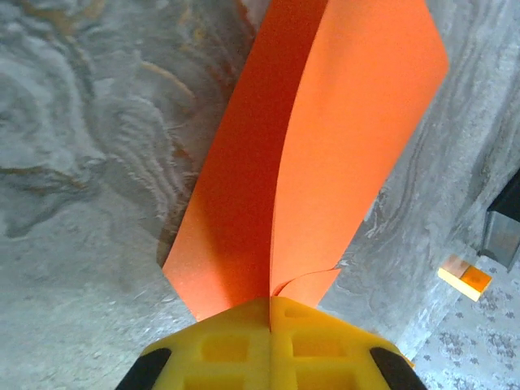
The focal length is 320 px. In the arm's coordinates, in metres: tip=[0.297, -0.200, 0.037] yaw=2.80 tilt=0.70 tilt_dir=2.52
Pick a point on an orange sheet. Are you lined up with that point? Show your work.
Orange sheet: pixel (340, 80)
Where the gripper would land if lowered straight down: (233, 277)
Error right in the image ≈ 0.044 m
Error up in the image ≈ 0.054 m
Image right, in the arm's axes = (cos(yaw), sin(yaw)) = (cos(2.80), sin(2.80)) = (-0.942, 0.335)
Image up, in the arm's axes = (-sin(yaw), cos(yaw)) = (-0.335, -0.942)
Move = error right × image right + error up × image up = 0.044 × (-0.942, 0.335) + 0.054 × (-0.335, -0.942) = (-0.060, -0.036) m
Target = tip + move = (0.297, -0.200) + (-0.060, -0.036) = (0.237, -0.236) m
Distance to move = √((-0.060)² + (-0.036)²) = 0.070 m
Lined up (within 0.02 m)? 0.070 ≥ 0.02, so no
